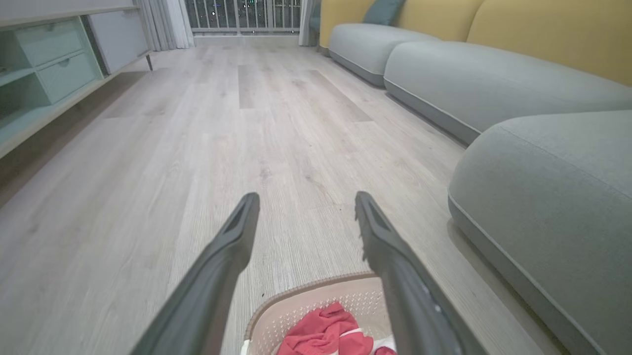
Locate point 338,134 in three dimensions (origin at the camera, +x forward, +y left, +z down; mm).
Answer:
(1255, -130, -183)

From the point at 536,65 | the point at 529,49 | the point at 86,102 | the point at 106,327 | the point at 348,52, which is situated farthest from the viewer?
the point at 348,52

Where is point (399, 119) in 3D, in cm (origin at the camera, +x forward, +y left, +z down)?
(142.0, -50.8, -29.6)

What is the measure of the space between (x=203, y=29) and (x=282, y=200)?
384.5 cm

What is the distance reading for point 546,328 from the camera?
1.615 feet

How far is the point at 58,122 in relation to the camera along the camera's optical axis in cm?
131.5

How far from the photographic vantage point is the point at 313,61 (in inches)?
109.83

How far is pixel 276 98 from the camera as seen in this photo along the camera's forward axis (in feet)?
5.571

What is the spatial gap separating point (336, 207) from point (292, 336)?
43.9 cm

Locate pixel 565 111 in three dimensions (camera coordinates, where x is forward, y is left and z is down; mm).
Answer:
(746, -830, -191)

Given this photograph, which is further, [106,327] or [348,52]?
[348,52]

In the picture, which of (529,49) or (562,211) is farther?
(529,49)

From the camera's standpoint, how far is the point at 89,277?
57.7cm

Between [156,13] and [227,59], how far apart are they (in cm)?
120.1

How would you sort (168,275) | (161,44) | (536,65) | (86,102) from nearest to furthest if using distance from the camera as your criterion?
(168,275), (536,65), (86,102), (161,44)

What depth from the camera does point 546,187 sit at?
43.2 cm

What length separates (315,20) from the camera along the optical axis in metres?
3.476

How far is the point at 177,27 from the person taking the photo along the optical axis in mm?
3139

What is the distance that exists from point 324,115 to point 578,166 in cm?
117.5

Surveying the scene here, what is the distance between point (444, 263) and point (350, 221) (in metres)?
0.279

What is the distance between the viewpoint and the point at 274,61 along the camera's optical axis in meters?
2.762

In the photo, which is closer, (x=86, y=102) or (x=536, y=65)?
(x=536, y=65)

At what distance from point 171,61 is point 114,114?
152.5cm
